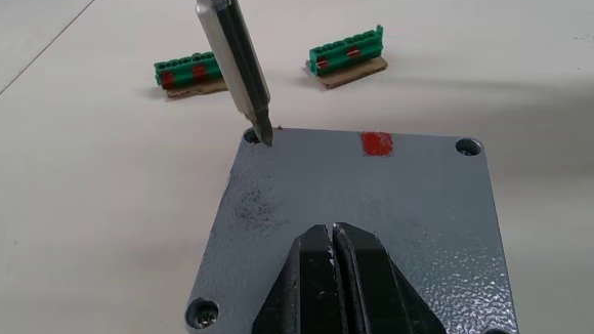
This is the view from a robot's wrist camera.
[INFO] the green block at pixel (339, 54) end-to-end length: 48 millimeters
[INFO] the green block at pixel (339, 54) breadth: 15 millimeters
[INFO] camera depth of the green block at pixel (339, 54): 238 millimeters
